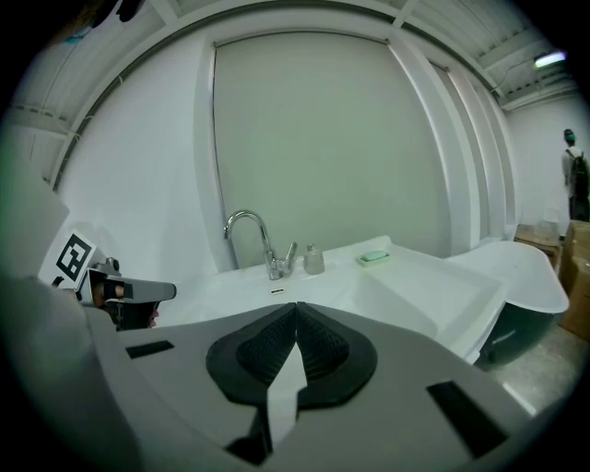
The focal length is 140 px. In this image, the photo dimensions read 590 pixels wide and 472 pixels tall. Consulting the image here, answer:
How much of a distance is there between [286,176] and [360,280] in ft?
1.86

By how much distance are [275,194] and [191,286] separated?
0.58 m

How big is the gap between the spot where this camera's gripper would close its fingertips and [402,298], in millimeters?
320

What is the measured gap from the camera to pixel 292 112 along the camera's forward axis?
0.61 m

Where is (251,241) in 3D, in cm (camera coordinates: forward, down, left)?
(68.9, 3.1, 22.8)

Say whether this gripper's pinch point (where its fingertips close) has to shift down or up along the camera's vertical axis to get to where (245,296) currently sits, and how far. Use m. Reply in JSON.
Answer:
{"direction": "down", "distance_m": 0.165}

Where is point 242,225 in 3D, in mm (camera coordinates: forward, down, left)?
(678, -48, 268)

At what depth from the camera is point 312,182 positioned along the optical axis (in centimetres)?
67.1

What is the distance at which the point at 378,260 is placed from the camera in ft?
1.51

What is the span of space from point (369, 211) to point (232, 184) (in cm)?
73.5

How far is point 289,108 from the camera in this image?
2.000 feet

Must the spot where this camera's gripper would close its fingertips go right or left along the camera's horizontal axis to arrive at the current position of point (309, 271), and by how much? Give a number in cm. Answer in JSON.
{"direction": "right", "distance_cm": 5.4}

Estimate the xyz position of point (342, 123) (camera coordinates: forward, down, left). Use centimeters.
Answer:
(63.6, -62.0, -25.9)

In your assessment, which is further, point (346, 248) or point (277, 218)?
point (277, 218)

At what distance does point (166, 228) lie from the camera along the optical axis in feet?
1.66

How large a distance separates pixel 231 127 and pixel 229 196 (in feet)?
1.29

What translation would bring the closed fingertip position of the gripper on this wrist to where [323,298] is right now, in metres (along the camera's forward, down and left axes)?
(0.343, 0.165, -0.100)

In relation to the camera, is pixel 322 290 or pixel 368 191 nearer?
pixel 322 290

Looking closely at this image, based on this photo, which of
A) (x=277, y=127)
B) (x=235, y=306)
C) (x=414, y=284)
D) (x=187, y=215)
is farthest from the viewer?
(x=277, y=127)

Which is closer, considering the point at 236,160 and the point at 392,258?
the point at 392,258

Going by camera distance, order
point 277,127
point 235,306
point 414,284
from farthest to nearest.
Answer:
point 277,127, point 235,306, point 414,284

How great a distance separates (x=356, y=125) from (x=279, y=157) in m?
0.49

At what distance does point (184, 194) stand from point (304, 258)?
0.57m

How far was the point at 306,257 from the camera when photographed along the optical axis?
486 millimetres

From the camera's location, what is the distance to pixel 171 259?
20.80 inches

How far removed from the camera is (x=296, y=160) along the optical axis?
652 mm

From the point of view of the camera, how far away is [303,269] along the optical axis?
1.715 feet
